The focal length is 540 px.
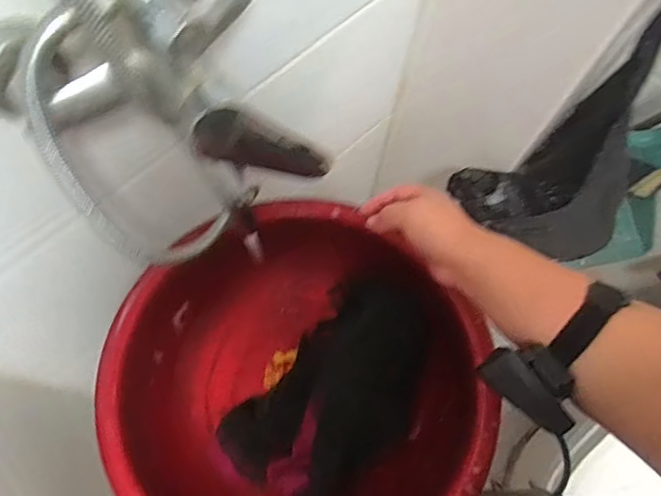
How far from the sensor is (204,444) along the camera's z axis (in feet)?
1.814

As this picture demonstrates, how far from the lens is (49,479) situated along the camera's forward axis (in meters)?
0.482

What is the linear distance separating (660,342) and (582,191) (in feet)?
1.595

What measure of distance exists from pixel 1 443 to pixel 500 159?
30.46 inches

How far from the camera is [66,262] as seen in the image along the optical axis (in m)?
0.605

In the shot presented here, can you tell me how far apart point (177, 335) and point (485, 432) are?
1.091 feet

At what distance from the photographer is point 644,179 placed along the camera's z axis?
1049 mm

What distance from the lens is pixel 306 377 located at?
0.584 metres

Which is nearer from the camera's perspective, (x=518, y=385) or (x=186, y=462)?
(x=518, y=385)

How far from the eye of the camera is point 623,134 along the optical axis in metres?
0.735

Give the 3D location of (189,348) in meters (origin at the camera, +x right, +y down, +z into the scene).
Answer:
(-0.159, 0.113, 0.591)

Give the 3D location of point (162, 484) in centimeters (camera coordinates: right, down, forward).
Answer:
(-16.2, 22.7, 49.8)

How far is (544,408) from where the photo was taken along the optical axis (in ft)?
1.277

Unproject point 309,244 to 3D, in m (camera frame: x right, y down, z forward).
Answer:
(-0.024, -0.002, 0.611)

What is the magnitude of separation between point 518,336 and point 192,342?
0.350 meters

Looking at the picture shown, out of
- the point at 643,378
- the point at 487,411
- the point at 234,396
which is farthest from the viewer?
the point at 234,396

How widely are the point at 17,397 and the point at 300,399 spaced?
0.294m

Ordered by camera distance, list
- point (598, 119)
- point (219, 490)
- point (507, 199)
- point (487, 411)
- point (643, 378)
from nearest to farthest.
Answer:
point (643, 378) < point (487, 411) < point (219, 490) < point (598, 119) < point (507, 199)

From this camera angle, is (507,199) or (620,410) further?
(507,199)

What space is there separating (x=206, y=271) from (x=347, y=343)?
0.576 ft

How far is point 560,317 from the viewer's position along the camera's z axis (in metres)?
0.392

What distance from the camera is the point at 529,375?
0.391 m
